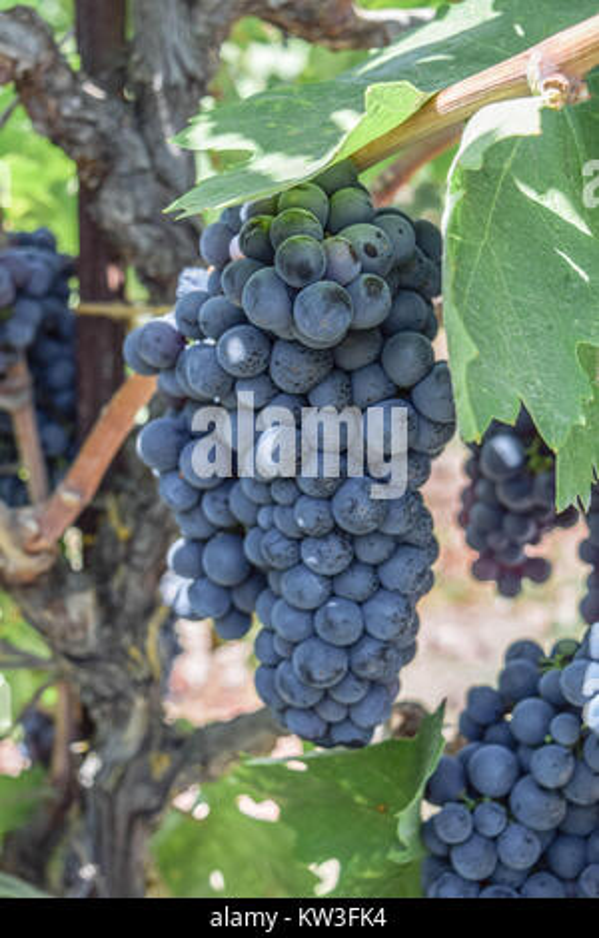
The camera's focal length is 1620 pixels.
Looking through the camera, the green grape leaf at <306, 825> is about 581 millimeters away.
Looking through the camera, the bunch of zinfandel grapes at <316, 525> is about 499 millimeters away.
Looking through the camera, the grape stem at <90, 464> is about 634 millimeters away.
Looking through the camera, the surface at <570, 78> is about 453 millimeters away.
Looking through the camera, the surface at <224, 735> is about 700 millimeters away.
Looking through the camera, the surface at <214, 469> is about 523 millimeters away.
